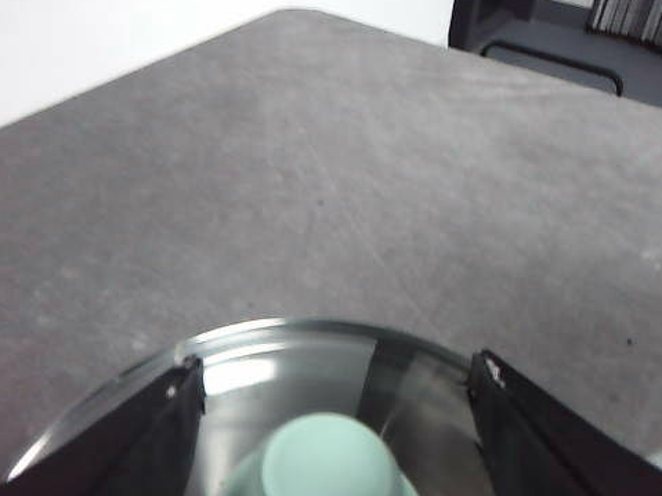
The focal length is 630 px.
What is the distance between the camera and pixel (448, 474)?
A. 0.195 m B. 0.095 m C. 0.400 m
A.
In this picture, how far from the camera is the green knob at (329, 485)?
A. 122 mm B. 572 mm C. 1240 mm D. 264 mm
A.
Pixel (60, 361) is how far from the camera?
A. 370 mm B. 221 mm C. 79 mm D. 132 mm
A.
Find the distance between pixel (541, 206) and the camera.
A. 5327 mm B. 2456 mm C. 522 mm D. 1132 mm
C.
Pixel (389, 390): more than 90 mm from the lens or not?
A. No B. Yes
B.
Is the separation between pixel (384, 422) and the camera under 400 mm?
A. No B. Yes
B.
